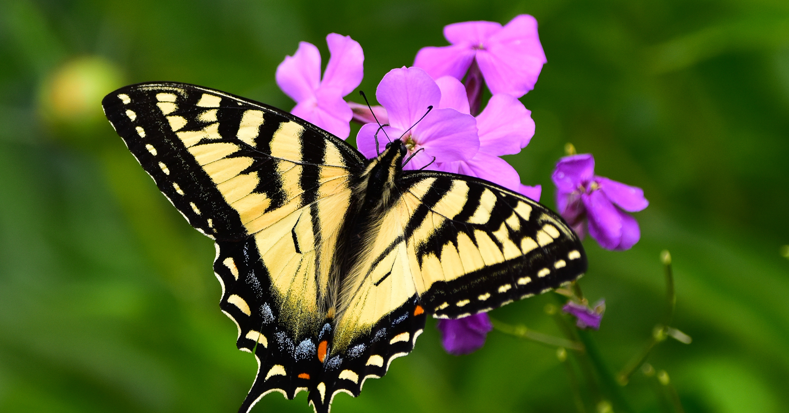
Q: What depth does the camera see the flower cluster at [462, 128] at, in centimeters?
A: It's 16.7 centimeters away.
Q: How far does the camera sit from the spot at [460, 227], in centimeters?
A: Its depth is about 17.6 centimeters.
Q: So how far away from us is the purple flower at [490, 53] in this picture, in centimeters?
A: Roughly 18.0 centimeters.
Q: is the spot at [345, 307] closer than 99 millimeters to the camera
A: no
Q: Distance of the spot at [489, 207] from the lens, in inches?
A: 6.7 inches.
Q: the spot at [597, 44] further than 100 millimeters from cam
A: yes
